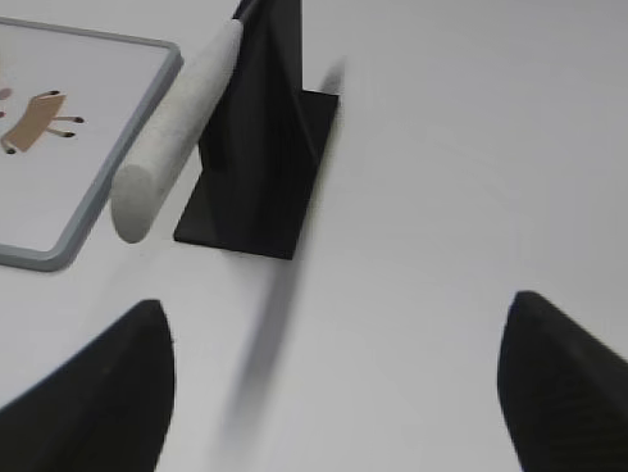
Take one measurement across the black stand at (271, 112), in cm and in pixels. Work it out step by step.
True span ≈ 17.2 cm
Endpoints: (233, 248), (301, 10)
Span in pixels = sqrt((301 - 233)^2 + (248 - 10)^2) = 248 px
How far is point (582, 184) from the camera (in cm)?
45.2
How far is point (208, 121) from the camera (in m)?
0.292
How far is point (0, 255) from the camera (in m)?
0.389
